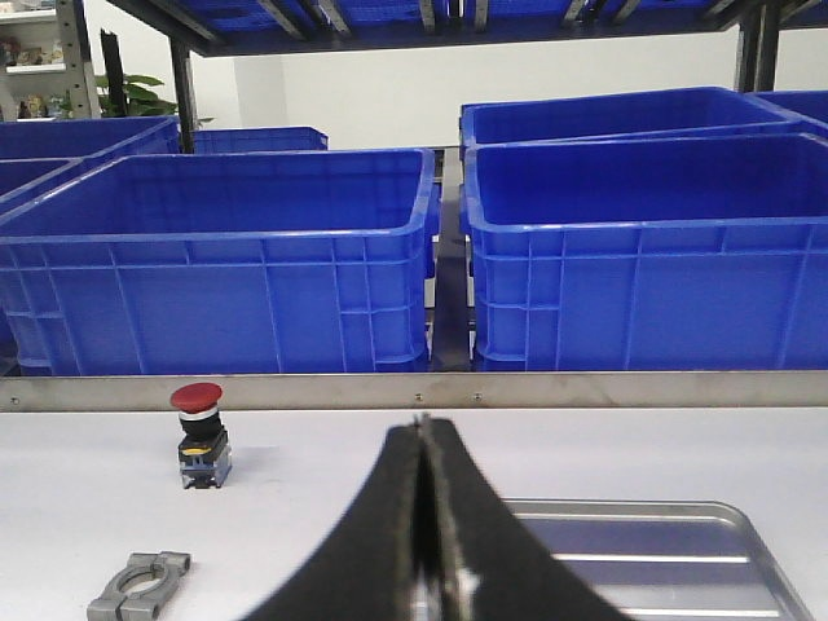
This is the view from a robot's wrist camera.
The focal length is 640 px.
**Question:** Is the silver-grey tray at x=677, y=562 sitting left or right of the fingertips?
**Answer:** right

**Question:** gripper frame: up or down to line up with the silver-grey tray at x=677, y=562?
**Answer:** down

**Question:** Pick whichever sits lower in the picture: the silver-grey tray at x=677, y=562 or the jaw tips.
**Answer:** the silver-grey tray at x=677, y=562

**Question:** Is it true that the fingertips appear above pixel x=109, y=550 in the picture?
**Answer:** yes

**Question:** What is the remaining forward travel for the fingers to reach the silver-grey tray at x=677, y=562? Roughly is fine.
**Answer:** roughly 9 inches

